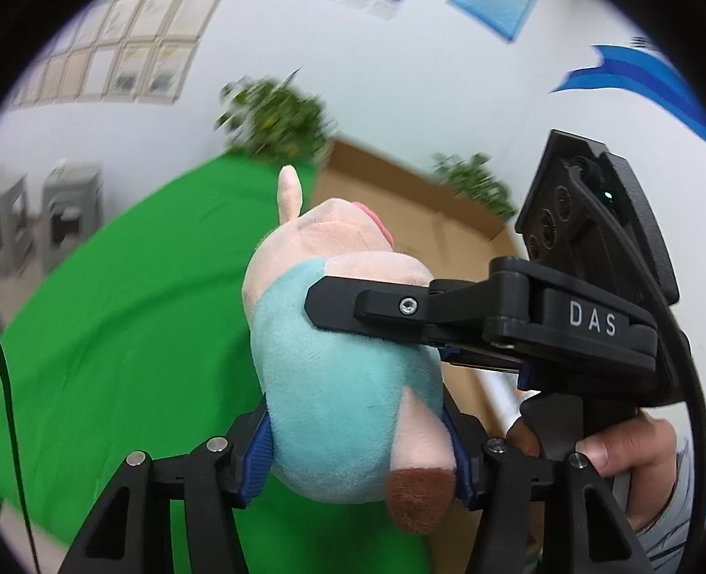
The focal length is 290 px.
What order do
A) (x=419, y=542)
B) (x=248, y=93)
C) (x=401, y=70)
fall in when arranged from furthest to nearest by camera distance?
1. (x=401, y=70)
2. (x=248, y=93)
3. (x=419, y=542)

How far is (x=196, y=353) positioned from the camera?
0.237 m

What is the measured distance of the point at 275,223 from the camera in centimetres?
52.9

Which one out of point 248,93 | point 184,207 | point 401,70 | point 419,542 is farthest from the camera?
point 401,70

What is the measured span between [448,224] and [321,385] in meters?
0.607

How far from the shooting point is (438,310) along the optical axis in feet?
0.244

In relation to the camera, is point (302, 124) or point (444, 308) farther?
point (302, 124)

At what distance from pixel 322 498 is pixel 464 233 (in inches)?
25.18

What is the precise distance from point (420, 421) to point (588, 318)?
0.177 ft

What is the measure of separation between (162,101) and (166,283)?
4.509ft

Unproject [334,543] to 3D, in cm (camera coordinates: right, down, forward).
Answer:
(-1.4, 18.1, 14.5)

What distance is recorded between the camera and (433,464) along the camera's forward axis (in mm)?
65

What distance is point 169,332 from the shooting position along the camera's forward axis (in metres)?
0.239

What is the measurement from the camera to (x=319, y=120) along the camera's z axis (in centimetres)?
104.9

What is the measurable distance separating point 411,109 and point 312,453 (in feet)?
4.661

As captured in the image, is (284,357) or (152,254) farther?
(152,254)

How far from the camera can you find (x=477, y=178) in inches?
46.79

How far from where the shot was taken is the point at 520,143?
1181 mm

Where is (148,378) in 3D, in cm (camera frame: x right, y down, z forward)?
(-17.3, 7.4, 19.0)

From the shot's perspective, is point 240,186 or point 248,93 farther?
point 248,93

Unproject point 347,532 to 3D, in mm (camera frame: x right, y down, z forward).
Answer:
(-5, 178, 156)

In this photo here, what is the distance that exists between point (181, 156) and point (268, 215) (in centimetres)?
106.7

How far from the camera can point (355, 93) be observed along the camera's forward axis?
1.104 metres
